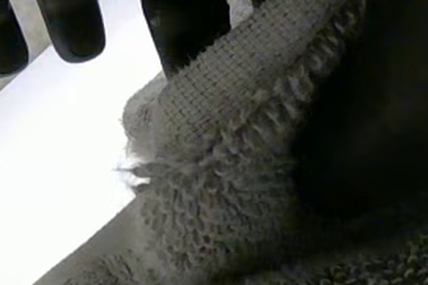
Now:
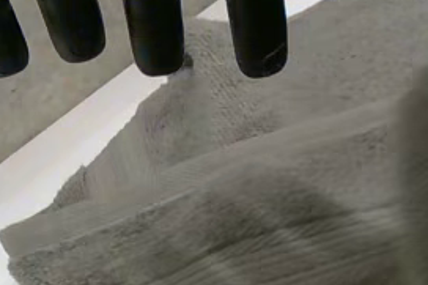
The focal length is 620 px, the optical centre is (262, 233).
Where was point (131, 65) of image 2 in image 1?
out of view
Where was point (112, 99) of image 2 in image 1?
out of view
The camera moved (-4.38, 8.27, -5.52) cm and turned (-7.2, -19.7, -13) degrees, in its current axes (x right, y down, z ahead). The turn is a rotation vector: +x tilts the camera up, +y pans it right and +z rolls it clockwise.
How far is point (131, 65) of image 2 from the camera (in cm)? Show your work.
Match in image 1: out of view, so can't triangulate
Estimated depth ~ 67.9 cm
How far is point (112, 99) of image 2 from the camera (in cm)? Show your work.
Match in image 1: out of view, so can't triangulate
Estimated depth ~ 62.0 cm
